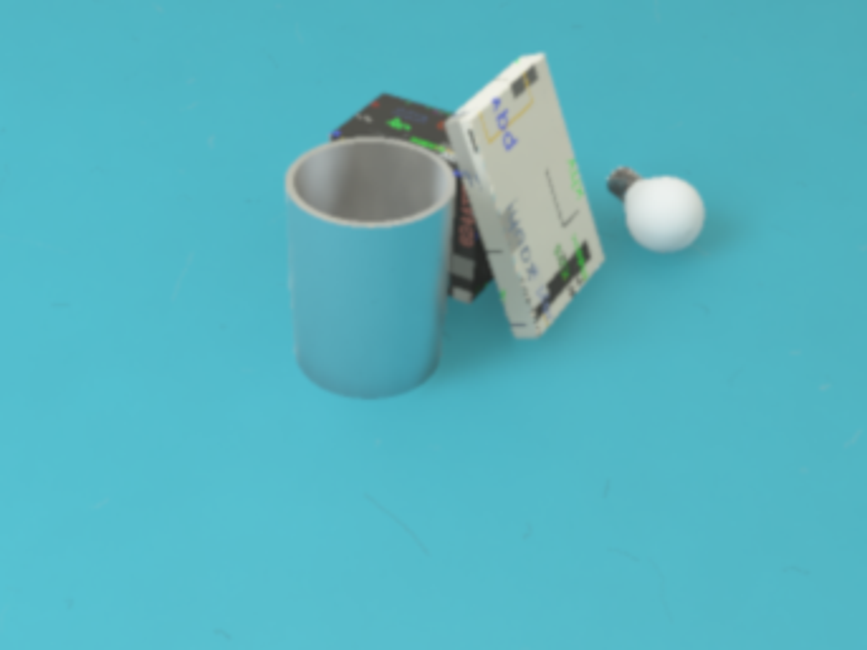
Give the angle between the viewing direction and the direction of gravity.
52 deg

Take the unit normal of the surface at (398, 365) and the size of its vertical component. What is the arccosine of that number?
87 deg

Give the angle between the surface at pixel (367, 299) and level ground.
89 deg

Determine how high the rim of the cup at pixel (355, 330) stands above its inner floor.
7.0cm

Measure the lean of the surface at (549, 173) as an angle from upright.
23 deg

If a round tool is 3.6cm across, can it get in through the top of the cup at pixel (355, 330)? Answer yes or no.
yes

